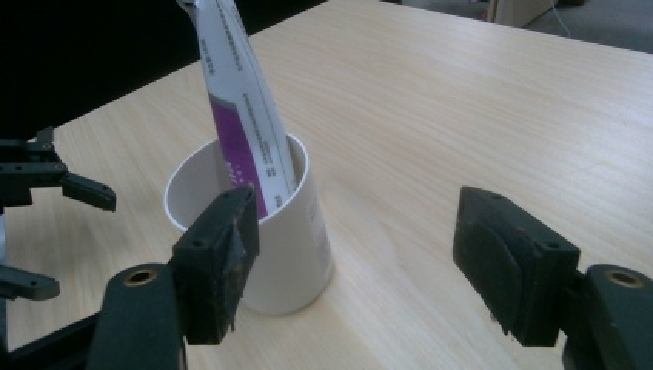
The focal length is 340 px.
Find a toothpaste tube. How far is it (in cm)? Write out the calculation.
Location: (250, 128)
Edges: (213, 111), (269, 94)
Span in the image = sqrt((269 - 213)^2 + (111 - 94)^2) = 59 px
Actual span: about 3.0 cm
Depth = focal length * actual span / span in the image = 340 * 3.0 / 59 = 17.3 cm
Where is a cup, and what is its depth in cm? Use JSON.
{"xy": [291, 272], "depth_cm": 18.6}
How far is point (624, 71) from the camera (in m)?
0.333
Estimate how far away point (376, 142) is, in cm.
31.9
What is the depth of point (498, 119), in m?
0.315
